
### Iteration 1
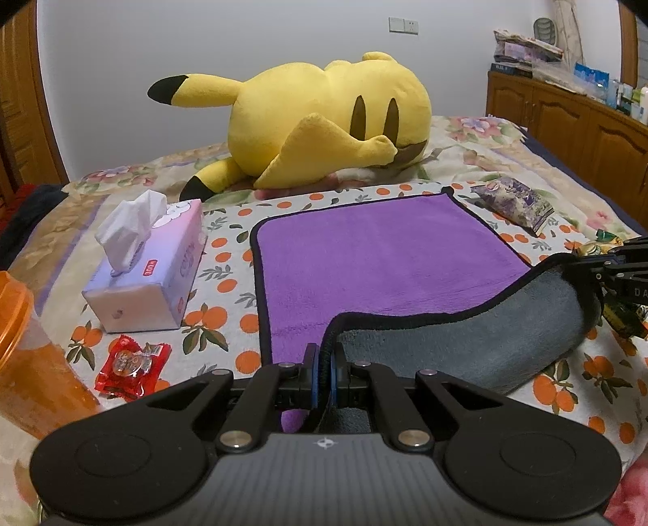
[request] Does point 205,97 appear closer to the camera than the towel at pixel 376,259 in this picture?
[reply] No.
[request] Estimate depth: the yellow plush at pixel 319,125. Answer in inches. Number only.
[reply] 15.0
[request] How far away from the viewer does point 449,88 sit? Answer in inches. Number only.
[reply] 55.4

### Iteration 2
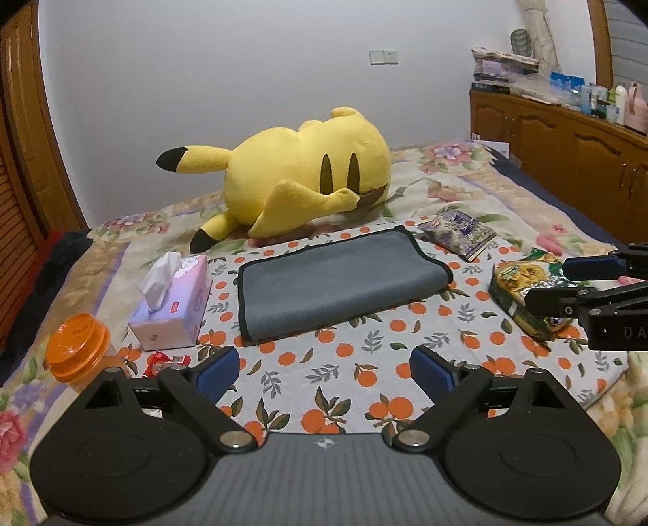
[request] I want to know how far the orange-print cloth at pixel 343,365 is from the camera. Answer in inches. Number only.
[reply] 13.3
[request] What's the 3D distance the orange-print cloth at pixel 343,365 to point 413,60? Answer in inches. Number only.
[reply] 71.1
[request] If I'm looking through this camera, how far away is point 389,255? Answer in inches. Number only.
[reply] 19.1
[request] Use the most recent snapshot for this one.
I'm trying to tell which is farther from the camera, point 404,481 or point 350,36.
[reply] point 350,36
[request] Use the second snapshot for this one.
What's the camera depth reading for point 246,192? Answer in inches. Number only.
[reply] 23.1
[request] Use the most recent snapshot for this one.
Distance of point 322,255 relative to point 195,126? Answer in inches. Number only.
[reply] 54.0
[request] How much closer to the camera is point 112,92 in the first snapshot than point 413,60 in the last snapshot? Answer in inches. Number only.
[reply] 13.9
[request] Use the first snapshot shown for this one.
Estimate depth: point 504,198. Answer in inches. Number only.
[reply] 14.7
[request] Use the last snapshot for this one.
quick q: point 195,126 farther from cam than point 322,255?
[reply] Yes.
